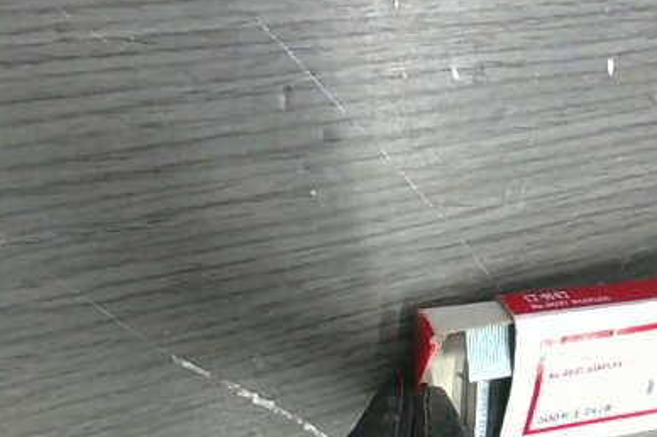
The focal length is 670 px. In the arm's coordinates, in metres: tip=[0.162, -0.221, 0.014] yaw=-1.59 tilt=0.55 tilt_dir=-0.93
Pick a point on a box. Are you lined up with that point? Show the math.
Box: at (578, 365)
Where the gripper would land: (402, 384)
Gap right in the image ≈ 0.035 m
Gap up in the image ≈ 0.008 m
Image right, in the arm's axes = (cos(yaw), sin(yaw)) = (cos(-1.59), sin(-1.59)) = (-0.019, -1.000)
Image up, in the arm's axes = (-sin(yaw), cos(yaw)) = (1.000, -0.019)
Move = gap right × image right + gap up × image up = 0.035 × (-0.019, -1.000) + 0.008 × (1.000, -0.019) = (0.007, -0.035) m
Goal = tip + move = (0.162, -0.221) + (0.007, -0.035) = (0.169, -0.256) m
Length of the move = √(0.007² + (-0.035)²) = 0.036 m
Lined up (within 0.02 m)? 0.036 ≥ 0.02, so no
